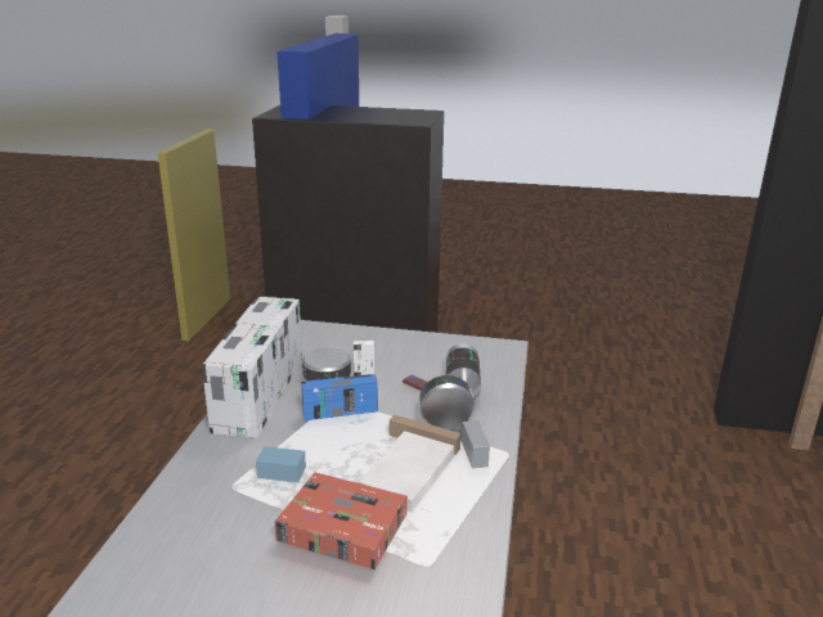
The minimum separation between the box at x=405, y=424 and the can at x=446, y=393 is 16 mm.
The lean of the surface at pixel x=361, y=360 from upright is 0°.
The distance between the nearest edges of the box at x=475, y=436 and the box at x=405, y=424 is 6 mm.
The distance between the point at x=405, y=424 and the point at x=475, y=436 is 110 mm.
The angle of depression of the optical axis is 25°.
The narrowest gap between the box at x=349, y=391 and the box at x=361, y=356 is 82 mm.
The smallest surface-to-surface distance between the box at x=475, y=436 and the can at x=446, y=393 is 26 mm.
